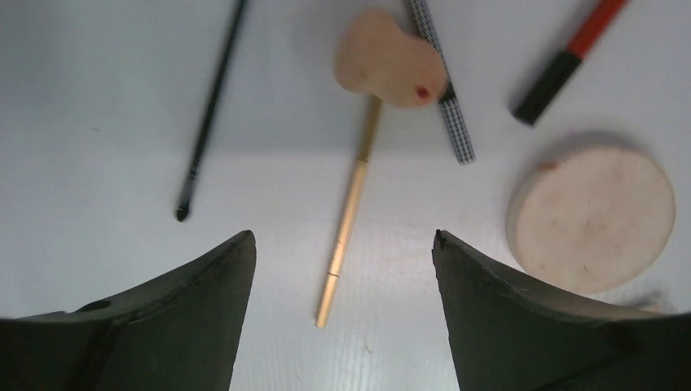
Q1. Gripper pointing at the peach sponge at column 390, row 59 with under 3.8 cm of offset from its axis?
A1. no

Q2. Gripper pointing at the checked stick at column 440, row 89 with under 3 cm of offset from its axis?
A2. no

Q3. Gripper pointing at the gold stick at column 349, row 212 with under 2 cm of offset from its axis?
A3. no

Q4. Give me the fingertip distance to the red-and-black pencil at column 570, row 57. Roughly is fine.
A4. 14 cm

Q5. How far does the peach sponge at column 390, row 59 lie from the point of view of this shot? Roughly is fine.
A5. 15 cm

Q6. Along the gripper's forward direction, how far do the fingertips have left to the checked stick at column 440, row 89? Roughly is fine.
A6. 6 cm

